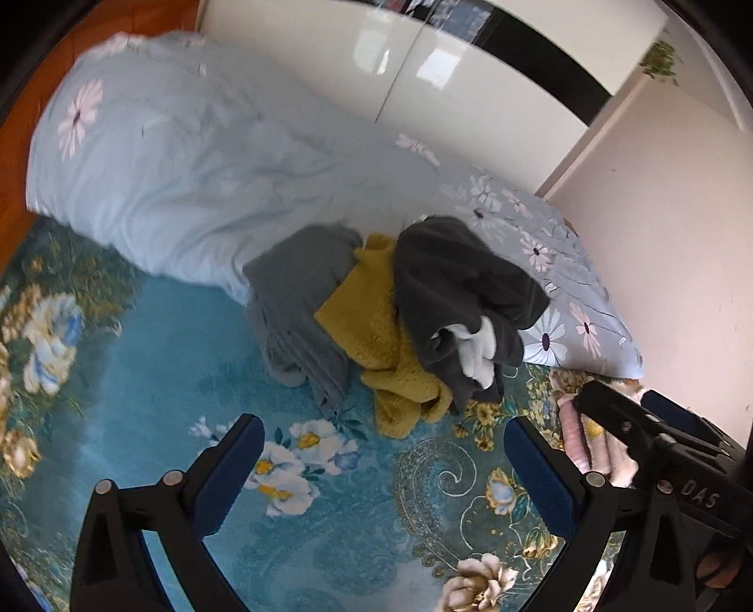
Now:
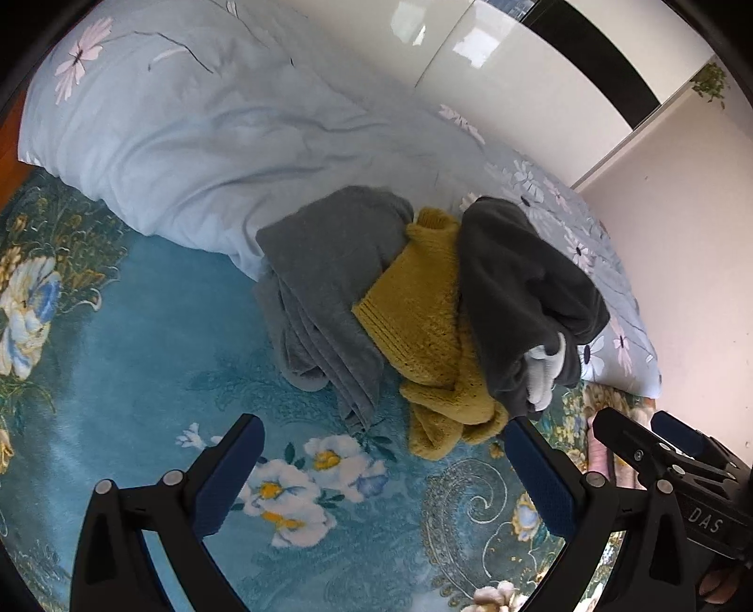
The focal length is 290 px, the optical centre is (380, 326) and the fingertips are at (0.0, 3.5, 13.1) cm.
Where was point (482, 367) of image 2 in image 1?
[414, 347]
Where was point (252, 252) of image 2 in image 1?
[240, 283]
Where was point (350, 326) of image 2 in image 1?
[315, 329]
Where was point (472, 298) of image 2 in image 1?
[403, 298]
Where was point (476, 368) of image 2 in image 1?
[411, 350]
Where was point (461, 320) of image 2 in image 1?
[399, 316]
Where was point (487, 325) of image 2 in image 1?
[413, 315]
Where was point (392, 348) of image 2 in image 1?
[346, 342]
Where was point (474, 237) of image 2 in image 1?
[406, 252]
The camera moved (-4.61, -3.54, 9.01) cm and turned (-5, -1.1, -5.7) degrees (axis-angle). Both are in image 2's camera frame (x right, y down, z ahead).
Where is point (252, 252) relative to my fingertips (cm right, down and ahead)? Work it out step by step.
In image 1: (240, 283)
Lens distortion: small
Corrected for the turn = (240, 283) rotated by (5, 1.1, 5.7) degrees = (250, 244)
Shift in y = 244 - 252 = -8 px, too small to triangulate
Depth by eye ~ 30.4 cm
Right of the camera ~ -14.7 cm
Down from the camera ~ -8.5 cm
Offset = (right, down, depth) - fingertips = (-14.7, -8.5, 30.4) - (0.0, 3.5, 13.1) = (-14.7, -12.0, 17.3) cm
Between the fingers? no
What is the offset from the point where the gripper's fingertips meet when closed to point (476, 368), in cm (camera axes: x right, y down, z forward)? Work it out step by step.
In image 1: (411, 350)
Lens distortion: too large to triangulate
Depth by eye ~ 26.2 cm
Right of the camera ~ 9.2 cm
Down from the camera ~ 3.9 cm
Offset = (right, down, depth) - fingertips = (9.2, 3.9, 26.2) - (0.0, 3.5, 13.1) = (9.2, 0.4, 13.1) cm
Between the fingers? no
